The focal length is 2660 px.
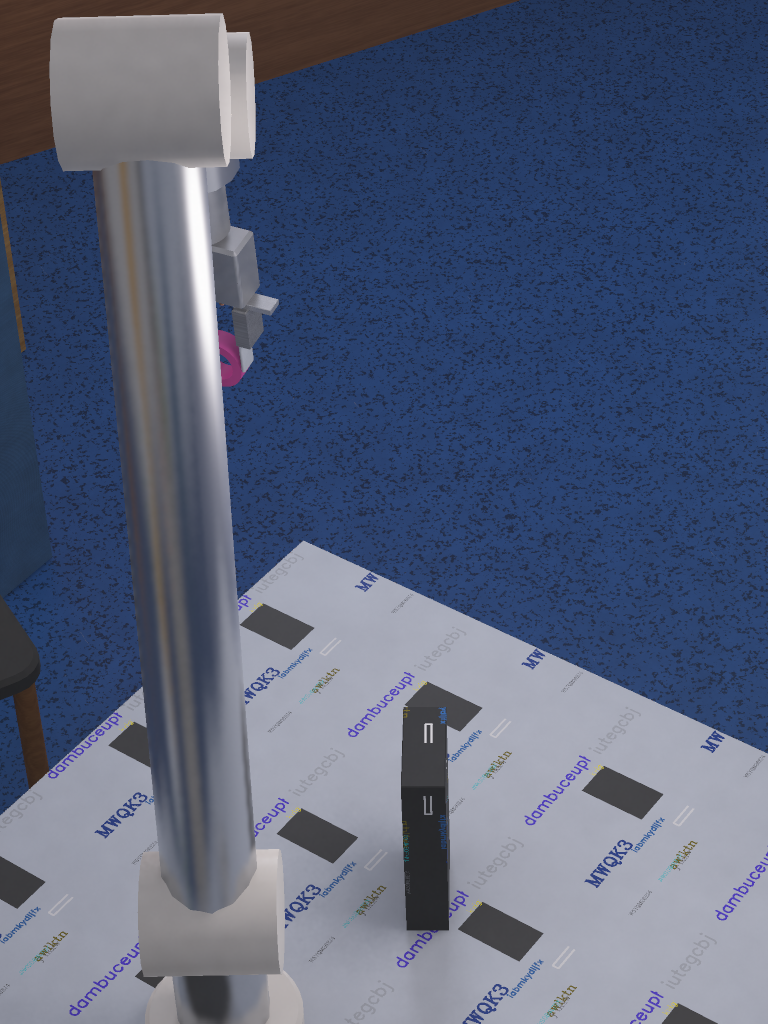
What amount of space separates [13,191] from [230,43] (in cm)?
270.1

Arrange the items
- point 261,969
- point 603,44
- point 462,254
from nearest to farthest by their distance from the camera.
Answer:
point 261,969 → point 462,254 → point 603,44

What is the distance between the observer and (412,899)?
89.29 inches

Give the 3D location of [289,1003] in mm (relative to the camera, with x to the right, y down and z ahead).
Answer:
(-78, 406, 2194)

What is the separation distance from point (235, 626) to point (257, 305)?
0.387 meters

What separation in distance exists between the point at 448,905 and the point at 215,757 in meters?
0.375

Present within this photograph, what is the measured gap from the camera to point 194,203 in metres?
1.762

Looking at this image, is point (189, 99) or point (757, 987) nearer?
point (189, 99)

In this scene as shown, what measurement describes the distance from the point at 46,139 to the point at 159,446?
3065 millimetres

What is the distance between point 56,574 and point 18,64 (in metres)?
1.169

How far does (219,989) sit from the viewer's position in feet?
6.937

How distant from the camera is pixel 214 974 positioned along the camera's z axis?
209.1cm

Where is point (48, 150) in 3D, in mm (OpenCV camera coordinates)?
(-608, -656, 4820)

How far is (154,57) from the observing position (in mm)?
1698

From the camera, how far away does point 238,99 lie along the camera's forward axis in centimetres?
206.7

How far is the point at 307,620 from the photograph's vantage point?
2598 mm

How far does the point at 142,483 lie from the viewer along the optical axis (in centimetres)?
186.6

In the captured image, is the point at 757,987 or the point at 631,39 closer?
the point at 757,987

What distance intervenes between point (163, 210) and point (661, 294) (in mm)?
2745

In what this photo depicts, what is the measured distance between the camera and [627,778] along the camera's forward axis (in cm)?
242.3

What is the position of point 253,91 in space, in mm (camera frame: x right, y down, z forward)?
(-105, -340, 2146)

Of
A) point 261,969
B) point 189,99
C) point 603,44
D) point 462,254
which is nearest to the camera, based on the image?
point 189,99

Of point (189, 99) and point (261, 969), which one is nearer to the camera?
point (189, 99)
